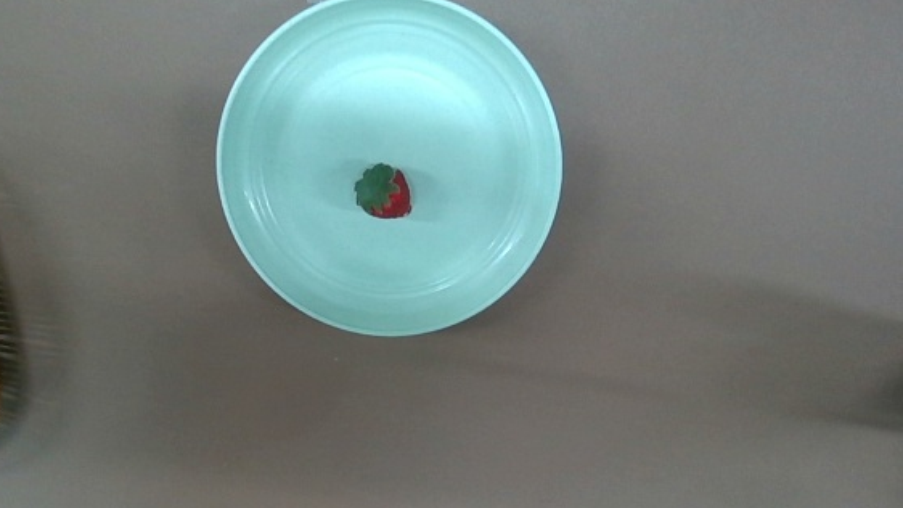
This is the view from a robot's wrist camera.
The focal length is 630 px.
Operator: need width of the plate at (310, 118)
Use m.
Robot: 0.198 m.
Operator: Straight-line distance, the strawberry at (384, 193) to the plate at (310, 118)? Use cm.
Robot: 6.2 cm.
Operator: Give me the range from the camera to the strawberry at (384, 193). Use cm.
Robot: 35.5 cm.
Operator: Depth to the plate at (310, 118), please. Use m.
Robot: 0.360 m.
